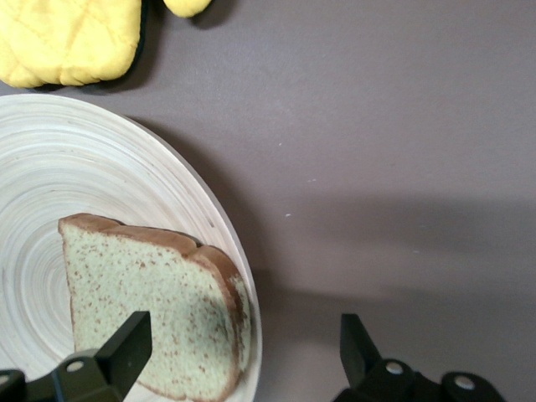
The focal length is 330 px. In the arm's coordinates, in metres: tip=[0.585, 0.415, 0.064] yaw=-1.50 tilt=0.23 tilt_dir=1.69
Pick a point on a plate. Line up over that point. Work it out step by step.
Plate: pixel (84, 168)
Where the gripper would land: (260, 299)
Gap right in the picture ≈ -0.126 m
Gap up in the picture ≈ 0.077 m
Picture right, in the arm's axes = (cos(yaw), sin(yaw)) = (cos(-1.50), sin(-1.50)) = (0.071, -0.997)
Picture up, in the arm's axes = (-sin(yaw), cos(yaw)) = (0.997, 0.071)
Move = gap right × picture right + gap up × picture up = -0.126 × (0.071, -0.997) + 0.077 × (0.997, 0.071) = (0.068, 0.131) m
Goal = tip + move = (0.585, 0.415) + (0.068, 0.131) = (0.653, 0.546) m
Length of the move = √(0.068² + 0.131²) = 0.148 m
Lined up before the move (within 0.02 m)? 0.148 ≥ 0.02, so no
